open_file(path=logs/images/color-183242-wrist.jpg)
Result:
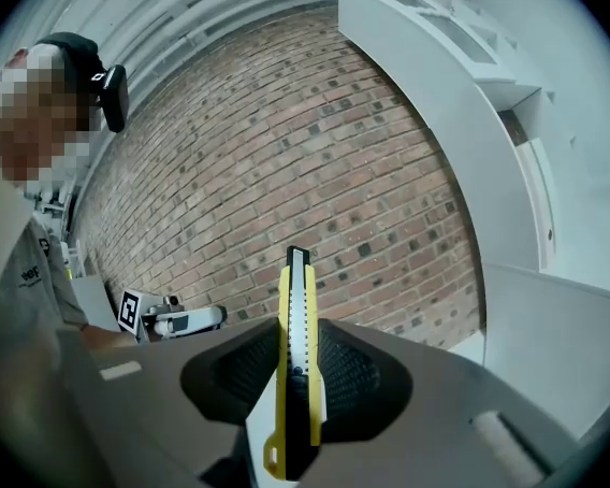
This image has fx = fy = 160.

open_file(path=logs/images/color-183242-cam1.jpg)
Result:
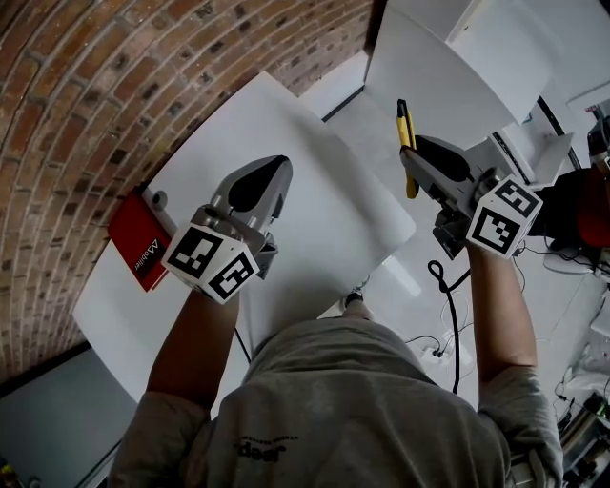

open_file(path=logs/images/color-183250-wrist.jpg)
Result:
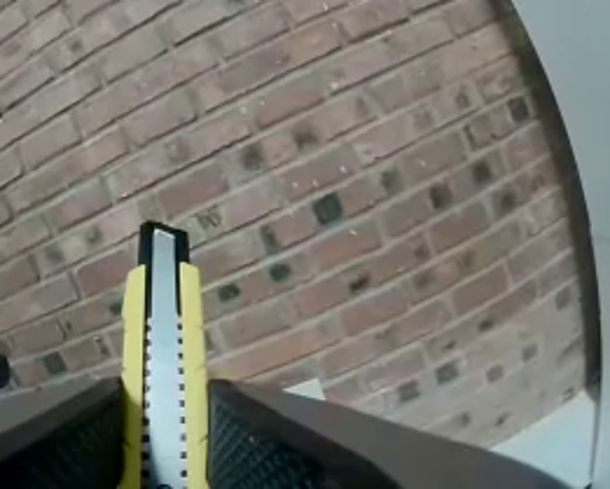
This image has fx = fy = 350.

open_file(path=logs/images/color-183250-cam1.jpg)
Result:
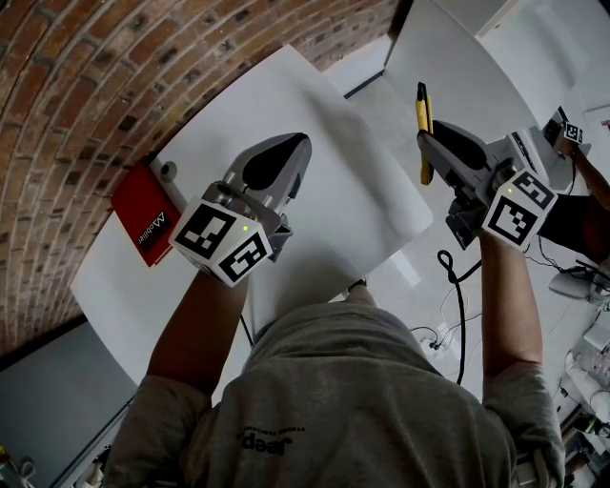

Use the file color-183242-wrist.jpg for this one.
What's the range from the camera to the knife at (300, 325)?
Roughly 11.0 cm from the viewpoint.
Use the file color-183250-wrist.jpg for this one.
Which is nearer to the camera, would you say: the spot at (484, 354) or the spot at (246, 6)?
That's the spot at (246, 6).
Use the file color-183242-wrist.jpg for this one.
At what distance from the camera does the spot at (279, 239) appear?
57.0 cm.
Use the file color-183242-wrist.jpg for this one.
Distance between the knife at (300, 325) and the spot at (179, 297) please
approx 84.2 cm
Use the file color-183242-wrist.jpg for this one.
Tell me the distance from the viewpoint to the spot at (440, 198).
It's 48.6 cm away.
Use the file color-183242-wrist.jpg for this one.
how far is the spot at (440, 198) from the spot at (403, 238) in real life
Approximately 21.5 cm.
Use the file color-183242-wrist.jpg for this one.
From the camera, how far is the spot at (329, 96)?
It's roughly 50.1 cm from the lens.
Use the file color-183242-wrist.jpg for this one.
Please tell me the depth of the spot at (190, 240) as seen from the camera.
Roughly 62.0 cm from the viewpoint.
